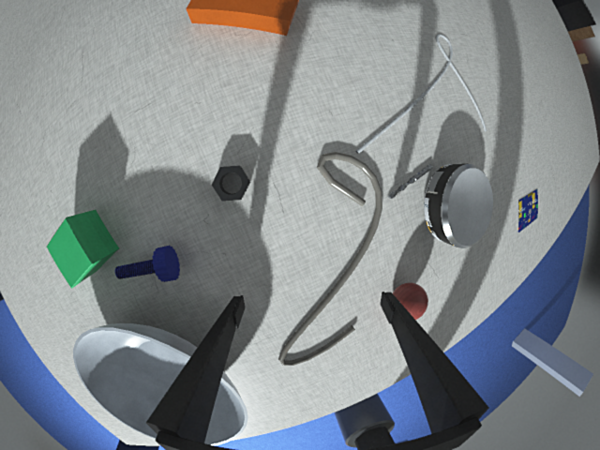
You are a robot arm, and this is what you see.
(1) The bolt near (x=161, y=263) is how far from the camera, in cm?
Solution: 15.6 centimeters
(2) The nut near (x=218, y=183) is how far from the camera, in cm?
Solution: 16.6 centimeters
(3) The can near (x=458, y=204) is how far from the camera, in cm?
Solution: 18.2 centimeters
(4) The ball near (x=412, y=298) is how far from the camera, in cm?
Solution: 19.3 centimeters
(5) The block near (x=81, y=247) is how far from the camera, in cm?
Solution: 12.4 centimeters
(6) Point (x=438, y=70) is how far from the camera, in cm?
Solution: 18.9 centimeters
